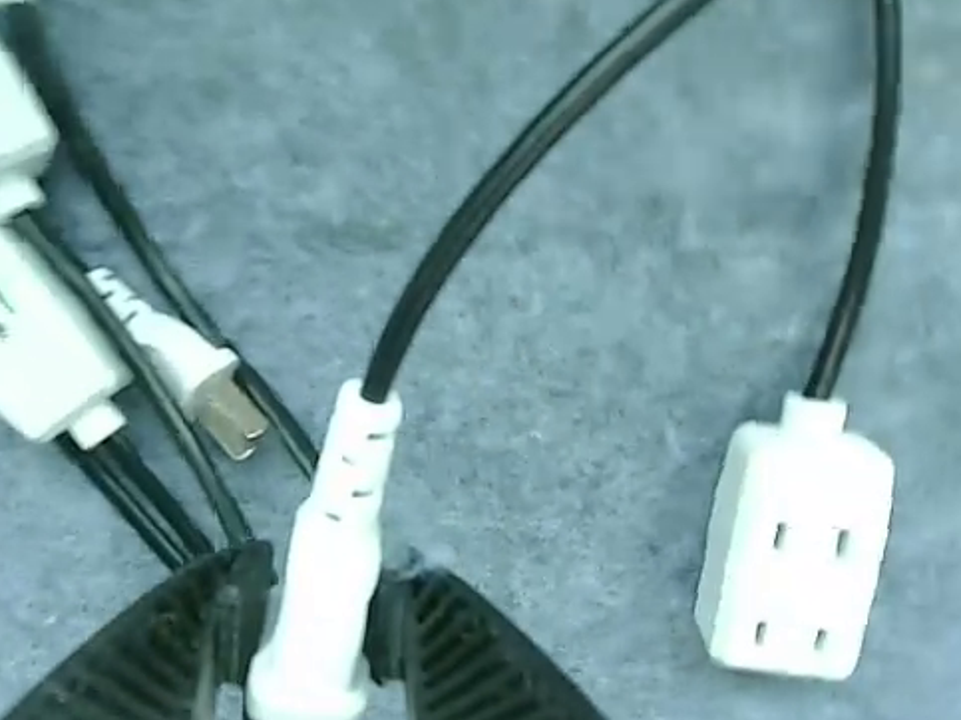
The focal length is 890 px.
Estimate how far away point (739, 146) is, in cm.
18.2
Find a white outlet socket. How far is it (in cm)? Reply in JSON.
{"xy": [788, 532], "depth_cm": 17.8}
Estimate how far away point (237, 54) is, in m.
0.197
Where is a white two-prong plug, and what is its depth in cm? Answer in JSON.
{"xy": [313, 621], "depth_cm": 11.6}
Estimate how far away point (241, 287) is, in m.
0.210
